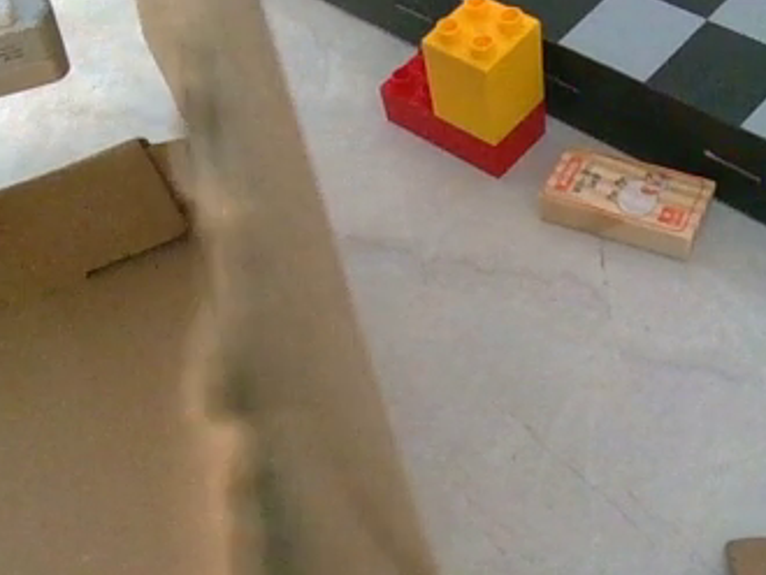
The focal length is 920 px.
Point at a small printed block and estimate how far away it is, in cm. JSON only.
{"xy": [611, 198], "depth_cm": 34.2}
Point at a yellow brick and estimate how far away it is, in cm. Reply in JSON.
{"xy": [483, 49], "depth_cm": 32.7}
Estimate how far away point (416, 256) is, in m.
0.361
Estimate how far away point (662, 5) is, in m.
0.351
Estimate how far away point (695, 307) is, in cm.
32.8
